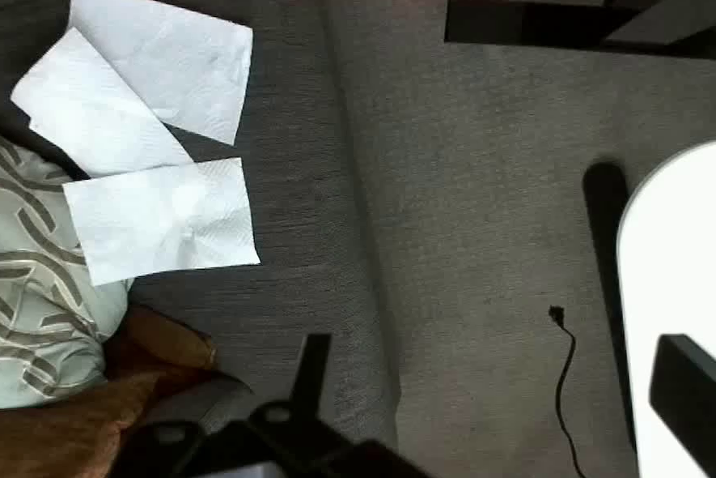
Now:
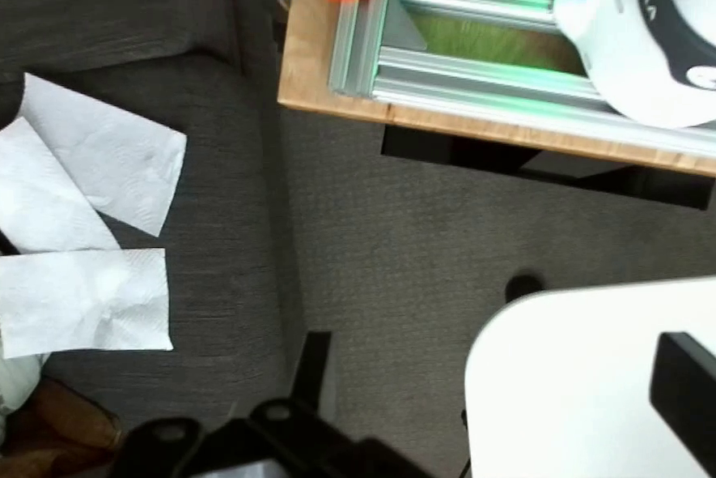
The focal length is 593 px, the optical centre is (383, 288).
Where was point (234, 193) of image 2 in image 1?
[306, 90]
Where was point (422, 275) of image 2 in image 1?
[492, 172]
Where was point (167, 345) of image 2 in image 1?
[254, 259]
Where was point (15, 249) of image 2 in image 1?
[86, 174]
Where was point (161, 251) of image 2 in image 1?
[237, 161]
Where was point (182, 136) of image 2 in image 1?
[247, 30]
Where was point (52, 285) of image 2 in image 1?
[128, 208]
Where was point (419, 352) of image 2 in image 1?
[493, 254]
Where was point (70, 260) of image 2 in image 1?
[143, 180]
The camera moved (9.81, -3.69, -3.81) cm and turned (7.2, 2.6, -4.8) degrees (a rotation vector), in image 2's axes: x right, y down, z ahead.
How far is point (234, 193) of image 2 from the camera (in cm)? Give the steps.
In image 1: (306, 90)
Lens distortion: small
Corrected for the turn = (306, 90) rotated by (-7.2, -2.6, 4.8) degrees = (295, 162)
Shift in x = 295 - 234 = 61 px
Pixels from centre = 295 - 383 = -88 px
Depth = (focal length * move right - pixels from centre * move ahead) / shift = (593 * 9.81 - (-88) * (-3.81)) / 61 = (5817.33 - 335.28) / 61 = 5482.05 / 61 = 89.9 cm
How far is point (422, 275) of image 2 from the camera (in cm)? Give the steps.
In image 1: (492, 172)
Lens distortion: small
Corrected for the turn = (492, 172) rotated by (-7.2, -2.6, 4.8) degrees = (469, 257)
Shift in x = 469 - 422 = 47 px
Pixels from centre = 469 - 383 = 86 px
Depth = (focal length * move right - pixels from centre * move ahead) / shift = (593 * 9.81 - 86 * (-3.81)) / 47 = (5817.33 - (-327.66)) / 47 = 6144.99 / 47 = 130.7 cm
